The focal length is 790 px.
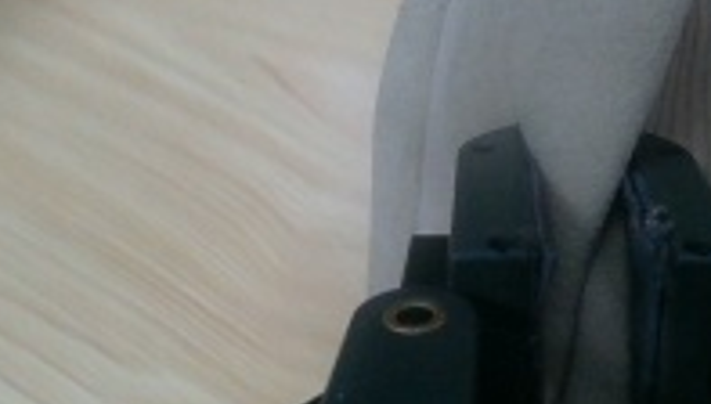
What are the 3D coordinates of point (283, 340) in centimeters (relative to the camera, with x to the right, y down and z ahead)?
(-1.8, 3.7, 21.5)

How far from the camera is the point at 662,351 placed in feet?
0.248

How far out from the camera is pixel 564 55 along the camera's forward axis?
0.097 m

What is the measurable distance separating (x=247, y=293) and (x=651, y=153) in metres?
0.150

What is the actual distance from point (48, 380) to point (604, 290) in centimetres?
18.4

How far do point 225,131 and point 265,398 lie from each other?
8.6 cm

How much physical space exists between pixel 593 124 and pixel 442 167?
0.075 feet

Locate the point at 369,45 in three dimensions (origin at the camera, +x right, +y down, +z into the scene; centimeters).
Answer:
(0.5, -5.0, 25.1)

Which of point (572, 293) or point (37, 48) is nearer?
point (572, 293)

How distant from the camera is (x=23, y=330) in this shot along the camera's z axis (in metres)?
0.243

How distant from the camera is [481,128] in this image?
0.104 metres

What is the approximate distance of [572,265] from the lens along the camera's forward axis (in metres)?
0.092

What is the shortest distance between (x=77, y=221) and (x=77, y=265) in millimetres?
15

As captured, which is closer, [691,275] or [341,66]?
[691,275]

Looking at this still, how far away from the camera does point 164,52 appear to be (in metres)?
0.276

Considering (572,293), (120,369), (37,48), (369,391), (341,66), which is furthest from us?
(37,48)

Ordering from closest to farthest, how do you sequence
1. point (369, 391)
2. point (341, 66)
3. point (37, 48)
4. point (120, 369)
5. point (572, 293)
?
point (369, 391)
point (572, 293)
point (120, 369)
point (341, 66)
point (37, 48)

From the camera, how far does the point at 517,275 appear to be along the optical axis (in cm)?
7.5

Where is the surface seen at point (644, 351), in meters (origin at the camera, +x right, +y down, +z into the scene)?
(0.031, 0.016, 0.080)

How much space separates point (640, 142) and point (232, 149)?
169 mm

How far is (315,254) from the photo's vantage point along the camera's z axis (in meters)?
0.223

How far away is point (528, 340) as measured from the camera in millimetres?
77
